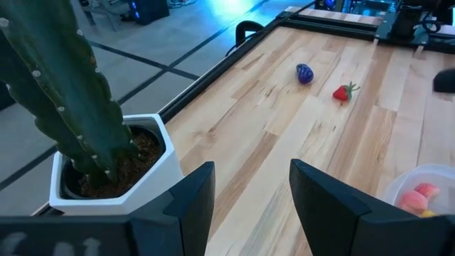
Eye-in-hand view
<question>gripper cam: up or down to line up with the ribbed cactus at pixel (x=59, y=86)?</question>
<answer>up</answer>
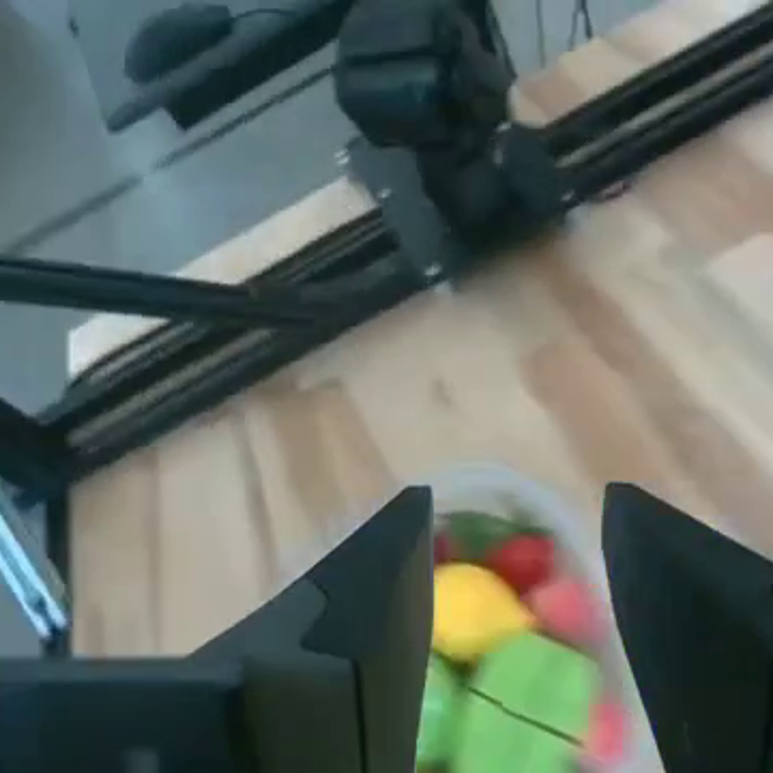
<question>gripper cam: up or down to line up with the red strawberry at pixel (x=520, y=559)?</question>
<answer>down</answer>
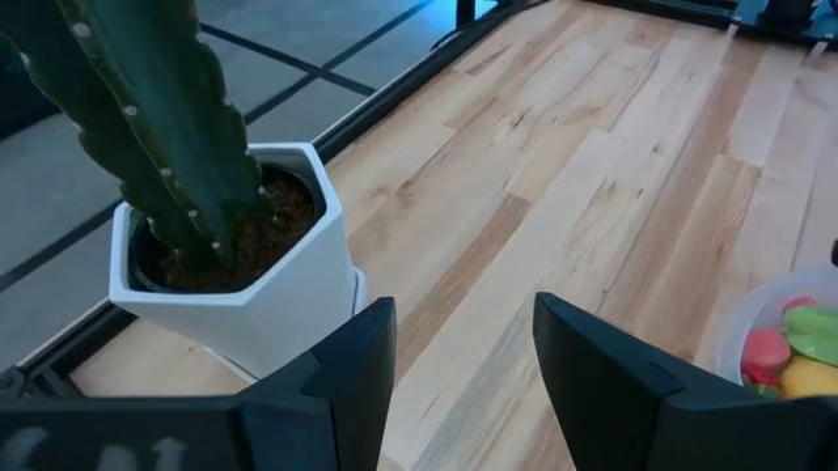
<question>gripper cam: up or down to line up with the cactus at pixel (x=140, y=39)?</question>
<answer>up</answer>
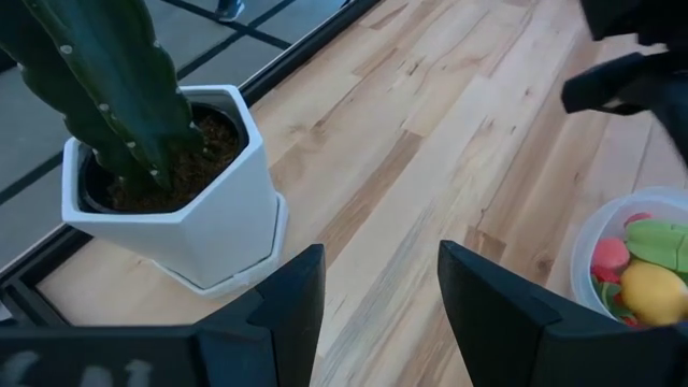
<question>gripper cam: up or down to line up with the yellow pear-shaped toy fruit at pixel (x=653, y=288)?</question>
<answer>down</answer>
